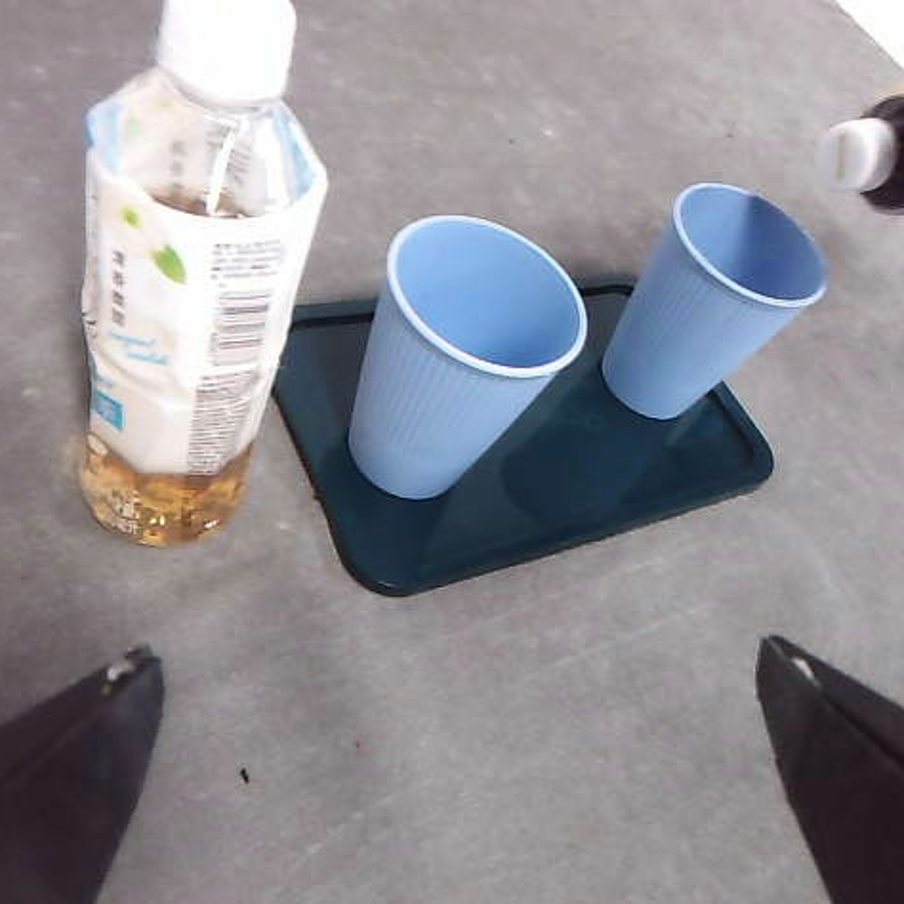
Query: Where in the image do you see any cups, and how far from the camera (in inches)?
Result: (x=458, y=353), 12.1 in
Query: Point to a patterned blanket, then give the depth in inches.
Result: No patterned blanket visible.
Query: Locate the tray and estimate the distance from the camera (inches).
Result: (x=542, y=487), 17.1 in
